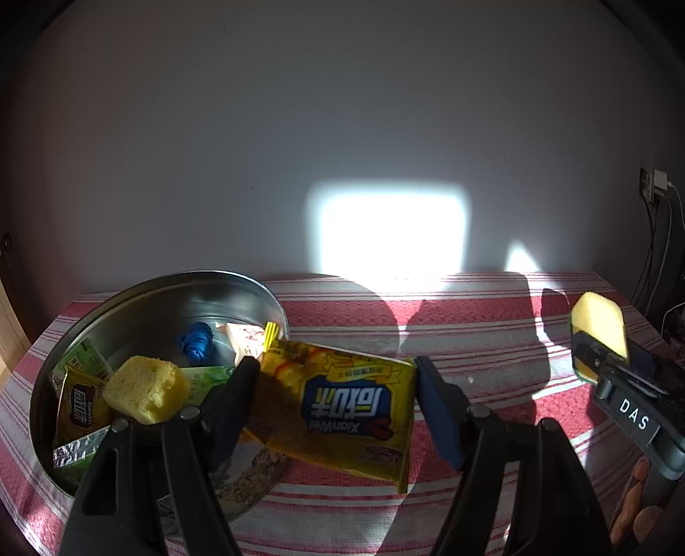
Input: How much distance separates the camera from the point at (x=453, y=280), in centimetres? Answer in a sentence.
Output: From the viewpoint of this photo, the point at (x=453, y=280) is 34.8 centimetres away.
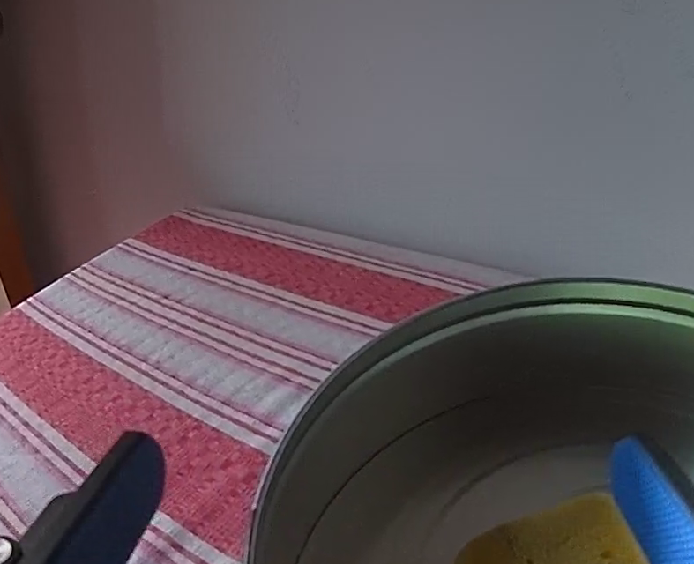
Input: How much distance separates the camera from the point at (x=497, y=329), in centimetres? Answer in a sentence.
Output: From the viewpoint of this photo, the point at (x=497, y=329) is 22.6 centimetres away.
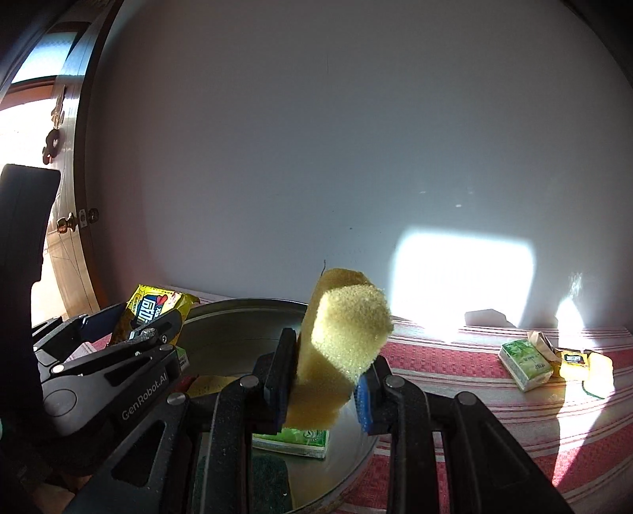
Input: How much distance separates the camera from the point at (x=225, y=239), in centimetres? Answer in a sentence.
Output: From the viewpoint of this photo, the point at (x=225, y=239) is 42.4 centimetres away.
